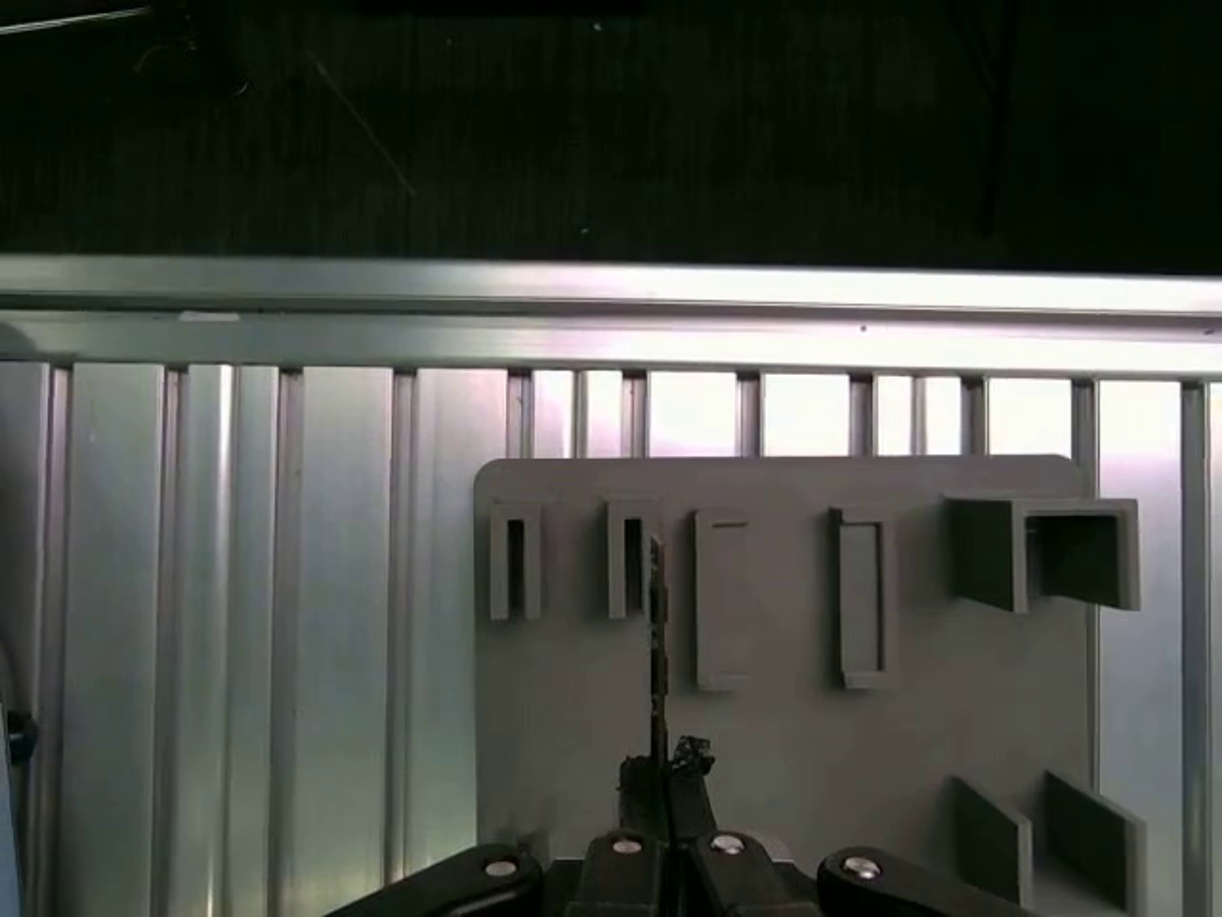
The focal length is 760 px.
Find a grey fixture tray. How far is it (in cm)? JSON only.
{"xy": [881, 616], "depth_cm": 24.4}
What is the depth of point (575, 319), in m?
0.262
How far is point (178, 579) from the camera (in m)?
0.255
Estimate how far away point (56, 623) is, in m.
0.254
